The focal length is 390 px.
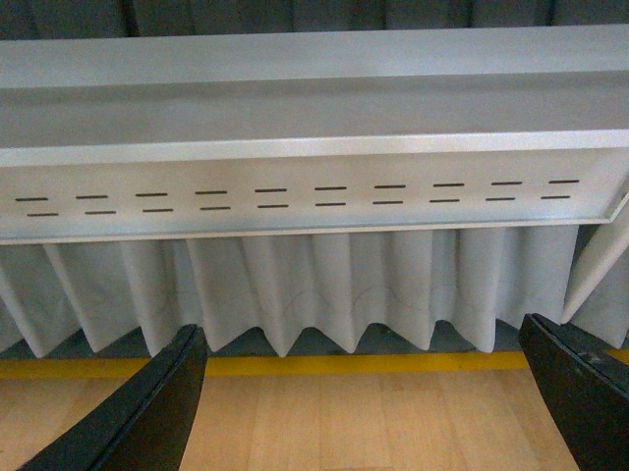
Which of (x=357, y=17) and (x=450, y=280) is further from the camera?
(x=450, y=280)

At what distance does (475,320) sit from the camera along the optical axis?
0.756m

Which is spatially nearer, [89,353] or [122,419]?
[122,419]

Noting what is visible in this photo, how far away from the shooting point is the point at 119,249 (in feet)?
2.431

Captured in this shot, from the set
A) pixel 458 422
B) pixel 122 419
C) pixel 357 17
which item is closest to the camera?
pixel 122 419

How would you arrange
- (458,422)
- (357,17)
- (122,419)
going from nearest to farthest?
(122,419), (357,17), (458,422)

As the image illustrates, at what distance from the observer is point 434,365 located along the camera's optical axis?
0.789 meters

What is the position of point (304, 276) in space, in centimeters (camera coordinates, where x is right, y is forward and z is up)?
(-2.1, 78.0, -7.2)

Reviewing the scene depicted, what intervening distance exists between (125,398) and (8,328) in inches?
36.17

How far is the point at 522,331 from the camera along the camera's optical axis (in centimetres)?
10.3

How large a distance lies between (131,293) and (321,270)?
1.278ft

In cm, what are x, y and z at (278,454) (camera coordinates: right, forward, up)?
(-6.2, 66.3, -36.7)

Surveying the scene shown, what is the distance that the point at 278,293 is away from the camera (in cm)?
75.1

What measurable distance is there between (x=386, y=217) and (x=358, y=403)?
36.2cm

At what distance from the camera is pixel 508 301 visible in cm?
77.8

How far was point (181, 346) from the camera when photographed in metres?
0.088

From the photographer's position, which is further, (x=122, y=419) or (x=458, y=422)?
(x=458, y=422)

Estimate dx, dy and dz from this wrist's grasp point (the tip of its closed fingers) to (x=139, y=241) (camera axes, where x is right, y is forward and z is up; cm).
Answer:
(-31.5, 58.0, 2.0)

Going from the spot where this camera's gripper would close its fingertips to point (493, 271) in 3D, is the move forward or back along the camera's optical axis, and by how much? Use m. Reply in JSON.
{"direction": "forward", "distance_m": 0.611}

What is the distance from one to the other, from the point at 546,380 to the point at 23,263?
0.869 meters

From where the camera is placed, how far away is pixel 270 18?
1.937 feet

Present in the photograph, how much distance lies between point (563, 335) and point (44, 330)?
3.020 ft

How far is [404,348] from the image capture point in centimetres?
81.0

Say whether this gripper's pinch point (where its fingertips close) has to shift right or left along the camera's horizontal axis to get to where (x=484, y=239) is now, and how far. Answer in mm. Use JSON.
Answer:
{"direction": "right", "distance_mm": 283}

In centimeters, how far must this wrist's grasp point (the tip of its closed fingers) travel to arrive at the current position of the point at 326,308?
71.2

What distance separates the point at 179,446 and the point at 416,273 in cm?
68.6

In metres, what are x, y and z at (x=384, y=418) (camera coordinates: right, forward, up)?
(0.127, 0.711, -0.326)
